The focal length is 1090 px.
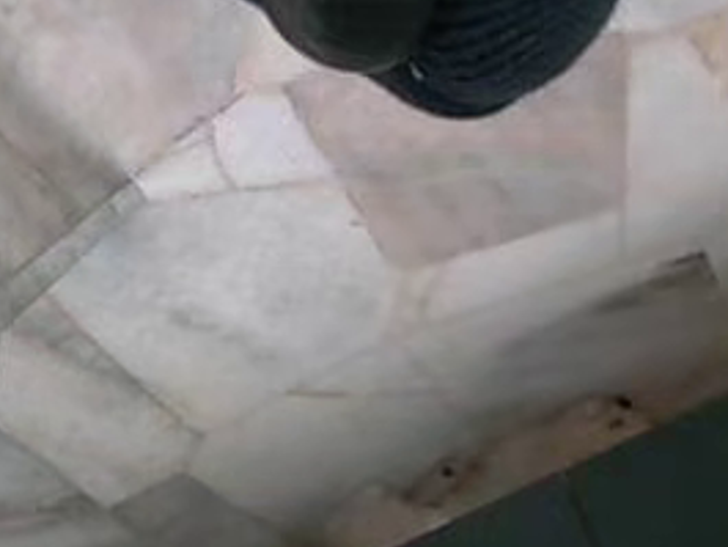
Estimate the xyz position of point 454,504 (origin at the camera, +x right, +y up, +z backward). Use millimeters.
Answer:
(101, -252, -1260)

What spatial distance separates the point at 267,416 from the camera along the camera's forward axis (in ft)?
3.78

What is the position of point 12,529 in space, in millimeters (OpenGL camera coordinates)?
(-361, -260, -1176)

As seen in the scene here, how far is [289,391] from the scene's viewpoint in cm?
113.4

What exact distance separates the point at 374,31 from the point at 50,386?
1.02 m

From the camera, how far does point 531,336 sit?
1.17m

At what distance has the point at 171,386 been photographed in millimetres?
1088

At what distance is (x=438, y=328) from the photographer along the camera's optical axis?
112.3 cm

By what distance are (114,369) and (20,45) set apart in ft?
1.19

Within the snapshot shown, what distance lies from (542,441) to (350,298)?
33.2cm

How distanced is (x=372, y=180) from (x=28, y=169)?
289 millimetres

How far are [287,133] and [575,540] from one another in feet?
1.29

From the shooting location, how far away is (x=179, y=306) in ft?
3.34

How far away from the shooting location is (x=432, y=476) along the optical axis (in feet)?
4.23

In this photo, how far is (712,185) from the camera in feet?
3.51

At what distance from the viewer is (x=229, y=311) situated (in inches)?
40.86

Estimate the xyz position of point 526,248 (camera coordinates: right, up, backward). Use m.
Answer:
(0.157, 0.025, -1.072)

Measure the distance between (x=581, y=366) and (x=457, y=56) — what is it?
46.09 inches
